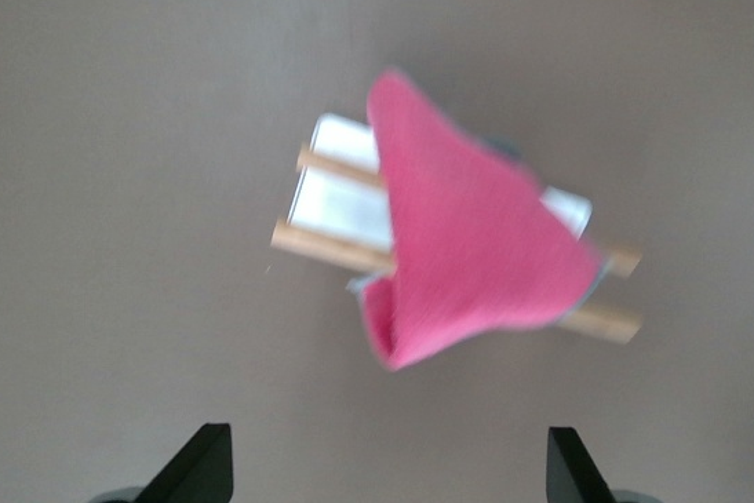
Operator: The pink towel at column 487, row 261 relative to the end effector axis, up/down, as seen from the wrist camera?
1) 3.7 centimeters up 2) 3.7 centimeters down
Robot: 1)
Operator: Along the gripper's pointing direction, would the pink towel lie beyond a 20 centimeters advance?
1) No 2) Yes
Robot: 1)
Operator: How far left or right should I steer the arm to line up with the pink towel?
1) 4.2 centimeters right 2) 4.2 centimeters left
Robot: 1)
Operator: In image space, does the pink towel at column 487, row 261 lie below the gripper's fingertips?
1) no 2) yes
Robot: 1)
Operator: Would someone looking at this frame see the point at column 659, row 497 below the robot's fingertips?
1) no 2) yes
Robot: 2)
